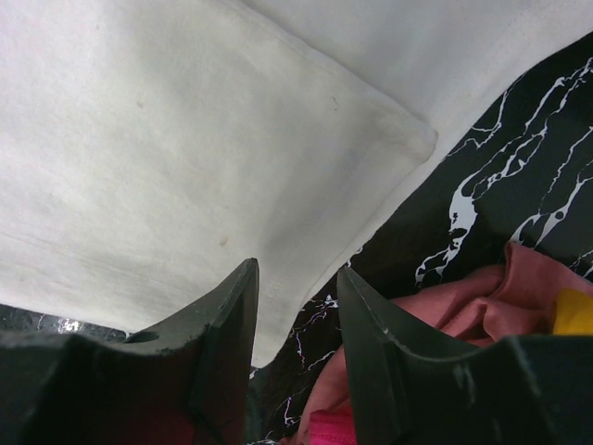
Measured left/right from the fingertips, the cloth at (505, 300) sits 4.3 in to the right.
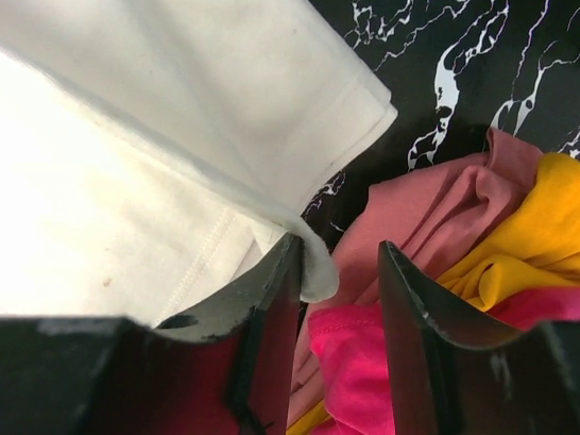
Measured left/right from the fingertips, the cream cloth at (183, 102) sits 2.4 in to the left.
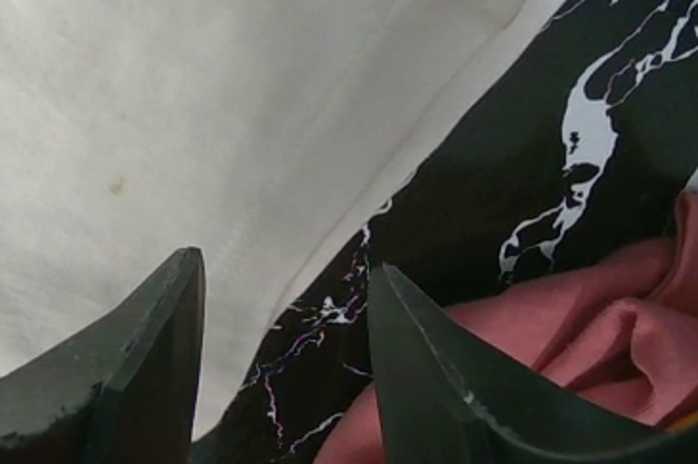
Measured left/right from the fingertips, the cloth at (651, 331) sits 3.6 in to the right.
